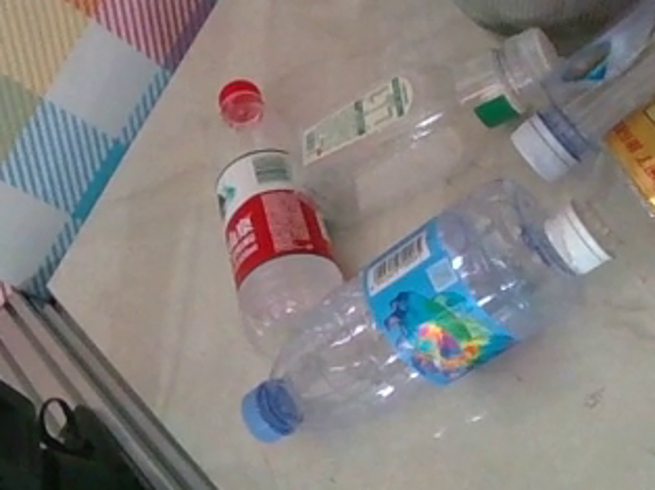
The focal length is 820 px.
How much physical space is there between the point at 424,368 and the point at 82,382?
0.359 m

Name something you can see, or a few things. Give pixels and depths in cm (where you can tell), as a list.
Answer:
- red-label bottle (268,232): 48.2 cm
- near-clear bottle (372,119)
- blue-label bottle (445,311): 37.3 cm

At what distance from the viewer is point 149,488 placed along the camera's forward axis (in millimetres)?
550

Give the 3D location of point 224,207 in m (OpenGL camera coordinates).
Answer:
(-0.066, 0.024, -0.520)

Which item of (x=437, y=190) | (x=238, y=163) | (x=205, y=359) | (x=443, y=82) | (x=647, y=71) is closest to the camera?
(x=647, y=71)

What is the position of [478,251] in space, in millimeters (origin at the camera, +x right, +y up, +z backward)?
(68, -2, -373)

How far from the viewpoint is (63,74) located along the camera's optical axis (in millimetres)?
756

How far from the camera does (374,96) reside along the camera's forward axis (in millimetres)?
469

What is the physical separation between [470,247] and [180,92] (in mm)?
440

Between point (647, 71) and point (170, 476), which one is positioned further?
point (170, 476)

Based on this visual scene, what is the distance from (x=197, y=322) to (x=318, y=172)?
16.7cm

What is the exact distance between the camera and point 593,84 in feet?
1.289

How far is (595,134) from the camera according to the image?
0.388 metres

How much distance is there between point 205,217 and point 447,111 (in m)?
0.249

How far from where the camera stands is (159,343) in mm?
611

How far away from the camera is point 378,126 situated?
45.7 cm

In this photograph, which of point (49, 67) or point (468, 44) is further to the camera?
point (49, 67)

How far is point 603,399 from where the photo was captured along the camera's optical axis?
0.378 meters
